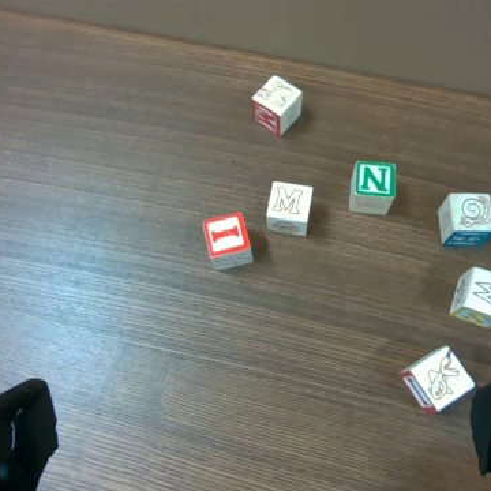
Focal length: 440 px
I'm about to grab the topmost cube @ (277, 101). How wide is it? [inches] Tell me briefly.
To fit around the topmost cube @ (277, 101), the fingers should spread 1.5 inches.
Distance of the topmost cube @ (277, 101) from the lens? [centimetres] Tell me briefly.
From the lens, the topmost cube @ (277, 101) is about 35.9 centimetres away.
